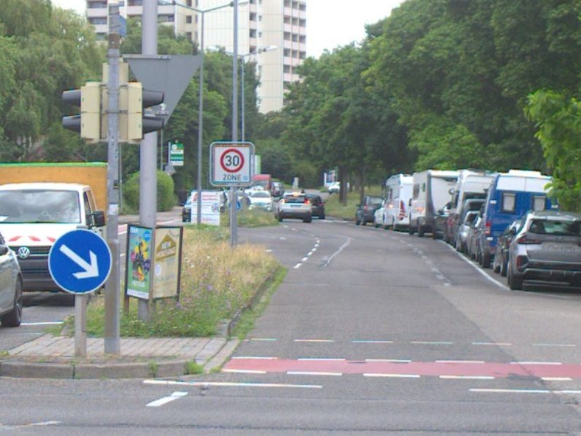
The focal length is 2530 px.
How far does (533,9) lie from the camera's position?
4554cm

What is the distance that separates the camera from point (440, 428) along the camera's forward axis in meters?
17.5

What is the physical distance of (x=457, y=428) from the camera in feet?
57.5

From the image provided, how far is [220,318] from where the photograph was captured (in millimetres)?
30932

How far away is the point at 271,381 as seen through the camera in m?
21.8

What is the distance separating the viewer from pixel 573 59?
154ft

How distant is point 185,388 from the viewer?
21.2 metres

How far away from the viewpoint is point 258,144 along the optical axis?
2196 inches

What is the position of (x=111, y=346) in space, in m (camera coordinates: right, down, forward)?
(-1.88, 1.34, 26.45)

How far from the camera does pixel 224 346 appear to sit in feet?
88.6

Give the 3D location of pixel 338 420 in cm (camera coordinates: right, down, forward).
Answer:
(34, 144, 1811)
